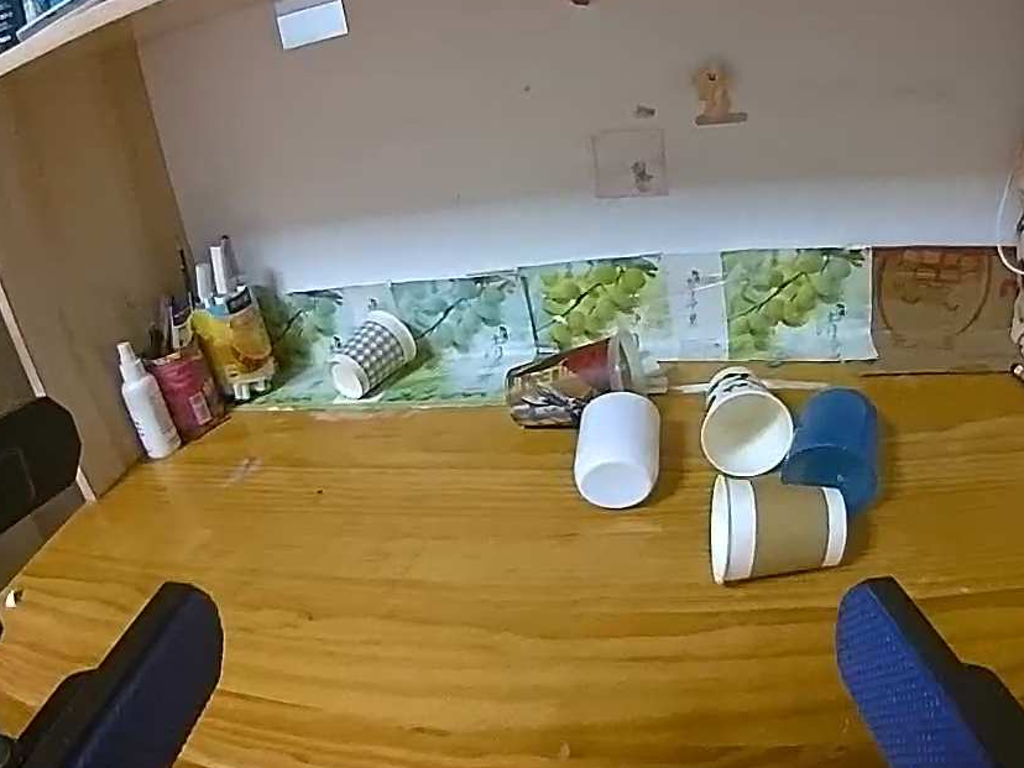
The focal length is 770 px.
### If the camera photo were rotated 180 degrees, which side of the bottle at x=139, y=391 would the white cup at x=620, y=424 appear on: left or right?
left

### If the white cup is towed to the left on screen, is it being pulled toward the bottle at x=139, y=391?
yes

